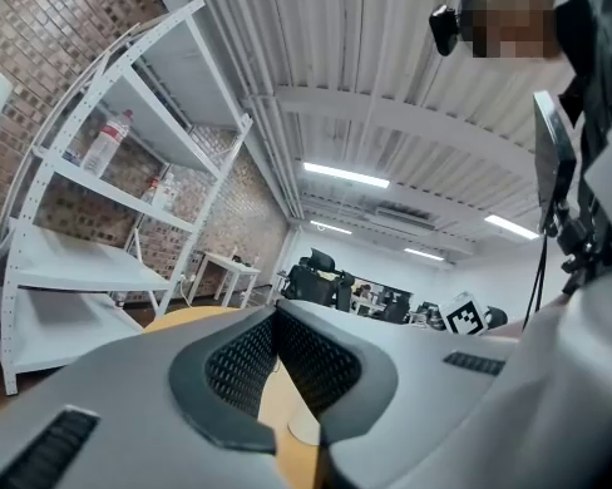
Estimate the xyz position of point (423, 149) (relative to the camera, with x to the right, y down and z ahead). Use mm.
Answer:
(1596, -1181, 2165)

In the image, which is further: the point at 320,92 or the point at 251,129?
the point at 251,129

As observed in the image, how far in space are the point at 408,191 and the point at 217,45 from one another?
343.8 centimetres

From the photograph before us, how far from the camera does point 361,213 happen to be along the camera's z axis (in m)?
4.195

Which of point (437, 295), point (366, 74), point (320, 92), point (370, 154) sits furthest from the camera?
point (437, 295)

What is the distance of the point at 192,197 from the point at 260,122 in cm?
121.5

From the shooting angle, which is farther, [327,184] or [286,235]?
[286,235]

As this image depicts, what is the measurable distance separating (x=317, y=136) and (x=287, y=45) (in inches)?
53.24

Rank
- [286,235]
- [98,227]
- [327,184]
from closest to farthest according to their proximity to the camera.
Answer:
[98,227], [327,184], [286,235]

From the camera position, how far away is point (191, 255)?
6.458 feet

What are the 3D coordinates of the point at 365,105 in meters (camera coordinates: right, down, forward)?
(0.656, -1.369, 1.602)

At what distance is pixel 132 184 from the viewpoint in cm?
98.1

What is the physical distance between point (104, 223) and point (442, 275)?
6082mm

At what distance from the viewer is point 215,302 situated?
2.581 metres

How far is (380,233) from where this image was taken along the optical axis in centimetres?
465.4

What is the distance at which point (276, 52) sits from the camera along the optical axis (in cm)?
130.8

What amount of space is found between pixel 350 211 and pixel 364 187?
3.920 feet

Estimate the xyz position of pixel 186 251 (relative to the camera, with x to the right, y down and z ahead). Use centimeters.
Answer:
(-77.8, 6.6, 109.5)

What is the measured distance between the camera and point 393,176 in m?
2.906

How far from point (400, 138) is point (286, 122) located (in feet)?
5.096

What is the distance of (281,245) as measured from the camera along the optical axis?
222.71 inches

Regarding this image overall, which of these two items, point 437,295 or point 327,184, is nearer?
point 327,184

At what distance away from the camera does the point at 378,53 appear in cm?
117.5
